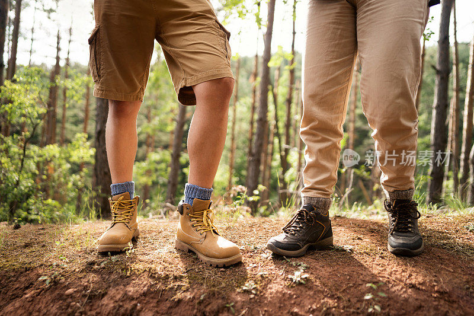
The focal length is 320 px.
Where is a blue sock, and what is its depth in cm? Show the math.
Location: (196, 193)
Endpoints: (184, 193), (211, 192)
Span in the image = sqrt((211 - 184)**2 + (193 - 192)**2) = 27 px
True span ~ 7.7 cm
Depth = focal length * true span / span in the image = 320 * 7.7 / 27 = 91.3 cm
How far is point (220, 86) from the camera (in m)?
0.896
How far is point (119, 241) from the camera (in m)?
0.938
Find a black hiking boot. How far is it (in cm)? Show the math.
Location: (303, 233)
Endpoints: (269, 249), (329, 219)
Span in the image = sqrt((329 - 269)**2 + (249 - 219)**2) = 67 px
True span ~ 19.4 cm
Depth = focal length * true span / span in the image = 320 * 19.4 / 67 = 92.7 cm
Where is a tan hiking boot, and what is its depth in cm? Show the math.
Location: (204, 235)
Endpoints: (179, 204), (228, 265)
Span in the image = sqrt((228 - 179)**2 + (265 - 204)**2) = 78 px
True span ~ 22.0 cm
Depth = focal length * true span / span in the image = 320 * 22.0 / 78 = 90.3 cm
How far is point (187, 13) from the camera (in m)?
0.914
